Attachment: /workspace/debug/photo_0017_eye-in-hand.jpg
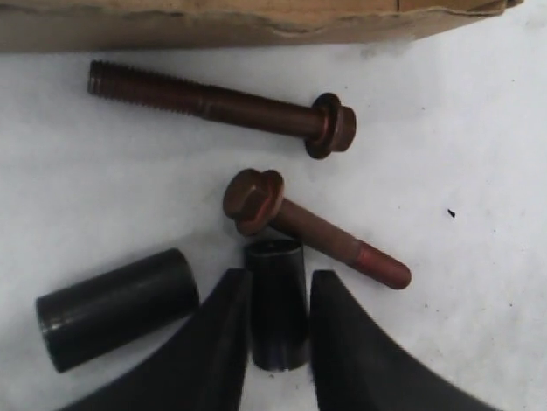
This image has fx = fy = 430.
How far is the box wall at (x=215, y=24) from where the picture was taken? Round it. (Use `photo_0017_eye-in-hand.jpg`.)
Roughly 9 centimetres.

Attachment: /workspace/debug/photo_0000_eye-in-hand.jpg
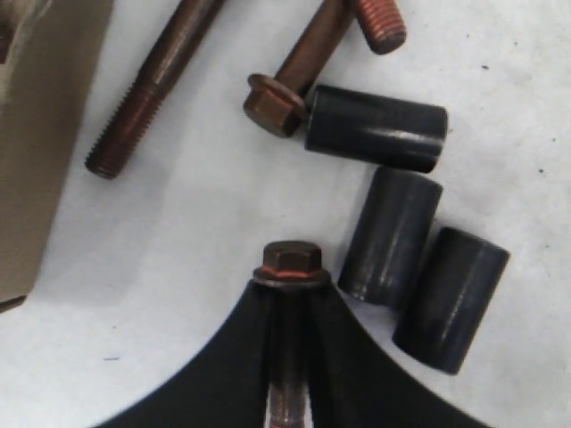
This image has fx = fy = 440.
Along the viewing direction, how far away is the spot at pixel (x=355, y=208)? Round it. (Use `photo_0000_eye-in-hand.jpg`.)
Roughly 12 centimetres.

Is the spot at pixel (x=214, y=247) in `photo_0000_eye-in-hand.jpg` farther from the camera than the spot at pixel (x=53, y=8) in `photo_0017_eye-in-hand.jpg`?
Yes.

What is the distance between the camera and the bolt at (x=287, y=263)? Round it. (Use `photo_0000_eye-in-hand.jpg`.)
Roughly 11 centimetres.

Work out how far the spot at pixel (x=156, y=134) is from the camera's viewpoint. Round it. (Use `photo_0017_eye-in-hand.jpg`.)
Roughly 12 centimetres.

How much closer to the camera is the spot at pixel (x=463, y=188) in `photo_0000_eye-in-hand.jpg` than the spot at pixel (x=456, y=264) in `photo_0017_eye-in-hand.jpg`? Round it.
5 centimetres.

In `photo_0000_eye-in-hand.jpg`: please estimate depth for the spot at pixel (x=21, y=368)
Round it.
Roughly 13 centimetres.

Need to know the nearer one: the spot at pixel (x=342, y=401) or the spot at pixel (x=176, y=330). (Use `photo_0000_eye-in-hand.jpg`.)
The spot at pixel (x=342, y=401).

